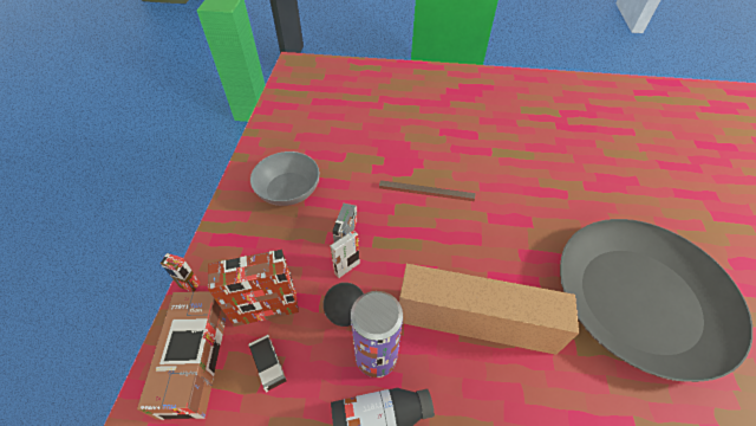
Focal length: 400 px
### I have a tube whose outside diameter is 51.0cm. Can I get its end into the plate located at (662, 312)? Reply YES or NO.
NO

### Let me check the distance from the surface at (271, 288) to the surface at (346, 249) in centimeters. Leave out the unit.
11.3

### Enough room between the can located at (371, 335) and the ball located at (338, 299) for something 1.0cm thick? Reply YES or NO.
YES

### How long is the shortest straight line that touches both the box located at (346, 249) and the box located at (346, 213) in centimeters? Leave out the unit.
2.3

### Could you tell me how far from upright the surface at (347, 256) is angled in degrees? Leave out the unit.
0

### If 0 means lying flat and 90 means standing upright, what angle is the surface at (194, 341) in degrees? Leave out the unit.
0

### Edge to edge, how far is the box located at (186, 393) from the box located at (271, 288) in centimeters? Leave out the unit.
0.7

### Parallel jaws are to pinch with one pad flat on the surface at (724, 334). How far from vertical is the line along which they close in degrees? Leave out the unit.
28

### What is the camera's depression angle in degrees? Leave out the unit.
52

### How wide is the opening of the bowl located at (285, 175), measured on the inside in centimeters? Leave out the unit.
10.8

